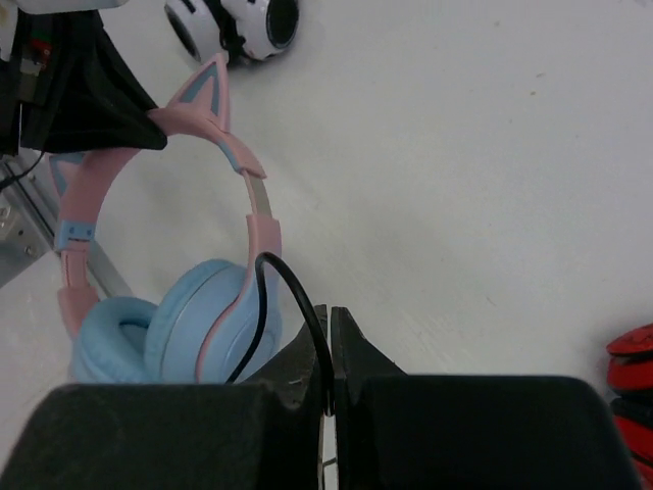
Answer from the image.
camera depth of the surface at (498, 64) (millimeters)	478
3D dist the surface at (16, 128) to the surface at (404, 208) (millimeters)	331
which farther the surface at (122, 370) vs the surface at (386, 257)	surface at (386, 257)
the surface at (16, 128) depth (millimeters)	217
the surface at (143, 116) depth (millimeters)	263
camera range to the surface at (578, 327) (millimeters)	382
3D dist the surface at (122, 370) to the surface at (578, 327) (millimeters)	388
